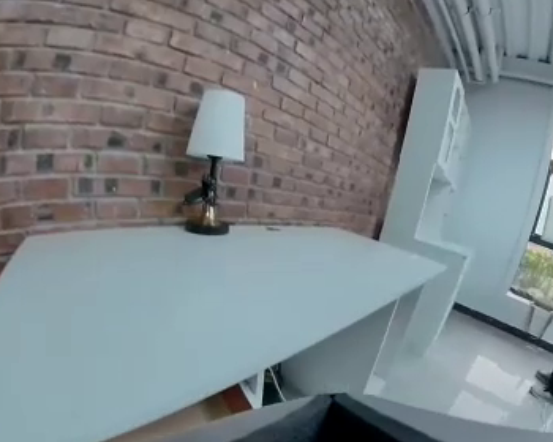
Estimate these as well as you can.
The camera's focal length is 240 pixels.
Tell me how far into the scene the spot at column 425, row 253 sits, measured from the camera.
It's about 4.5 ft away.

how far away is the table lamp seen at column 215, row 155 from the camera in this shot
Close to 2.1 ft.

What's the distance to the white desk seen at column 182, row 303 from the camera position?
About 1.1 ft from the camera.

